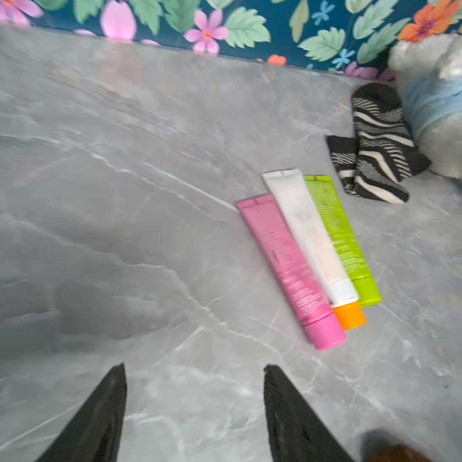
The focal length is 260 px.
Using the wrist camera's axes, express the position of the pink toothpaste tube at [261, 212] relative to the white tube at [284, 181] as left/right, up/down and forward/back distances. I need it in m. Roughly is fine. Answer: 0.03 meters to the left, 0.04 meters down, 0.03 meters back.
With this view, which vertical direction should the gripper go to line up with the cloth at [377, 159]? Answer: Up.
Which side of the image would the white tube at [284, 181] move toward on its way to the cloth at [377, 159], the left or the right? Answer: Right.
